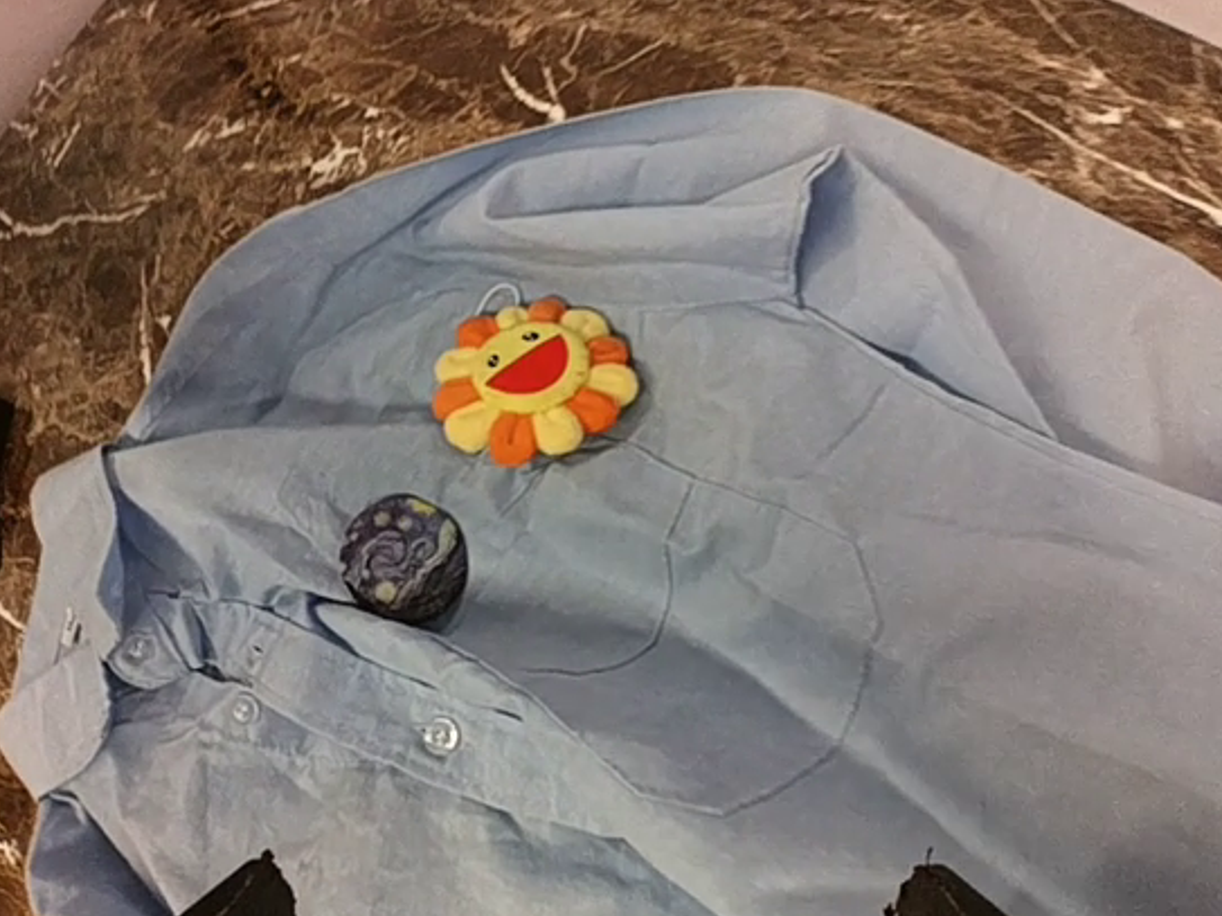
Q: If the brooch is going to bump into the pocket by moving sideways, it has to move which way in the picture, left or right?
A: right
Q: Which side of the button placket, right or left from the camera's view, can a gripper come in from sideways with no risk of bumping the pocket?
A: left
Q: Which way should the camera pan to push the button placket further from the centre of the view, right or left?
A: right
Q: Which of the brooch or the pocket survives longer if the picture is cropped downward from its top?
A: the pocket
